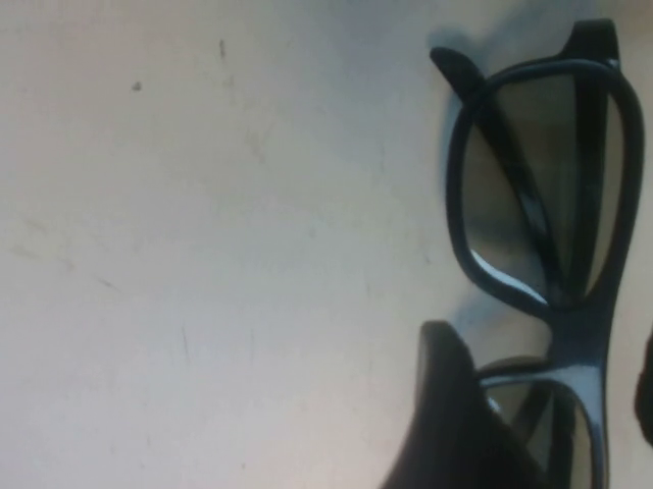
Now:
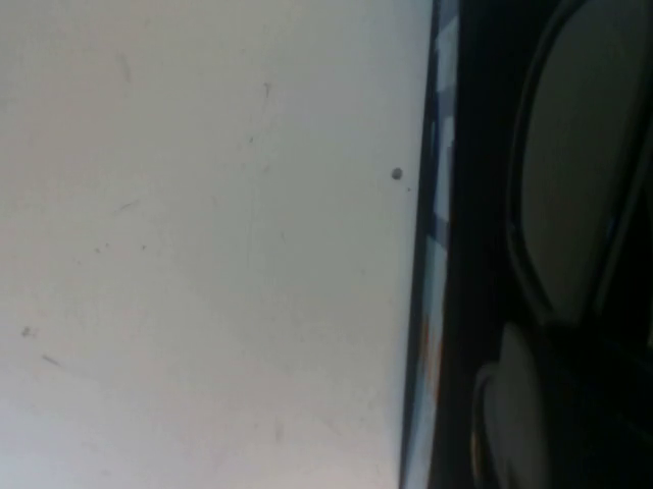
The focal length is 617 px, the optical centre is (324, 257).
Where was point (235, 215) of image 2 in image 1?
out of view
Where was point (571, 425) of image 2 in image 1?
on the gripper
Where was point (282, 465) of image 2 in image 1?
out of view
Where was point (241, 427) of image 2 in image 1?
out of view
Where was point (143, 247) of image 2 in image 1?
out of view
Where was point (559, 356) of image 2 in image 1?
on the gripper
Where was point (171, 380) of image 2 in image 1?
out of view
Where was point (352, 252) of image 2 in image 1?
out of view
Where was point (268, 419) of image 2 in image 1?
out of view
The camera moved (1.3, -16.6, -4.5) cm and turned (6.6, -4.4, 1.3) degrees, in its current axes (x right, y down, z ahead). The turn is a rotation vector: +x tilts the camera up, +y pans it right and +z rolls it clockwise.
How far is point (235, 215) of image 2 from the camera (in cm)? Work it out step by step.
Match in image 1: out of view, so can't triangulate
Depth by eye ≈ 19.9 cm
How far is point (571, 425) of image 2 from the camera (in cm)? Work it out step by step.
Match in image 1: it moves with the camera, so can't triangulate
Depth by eye ≈ 7.8 cm
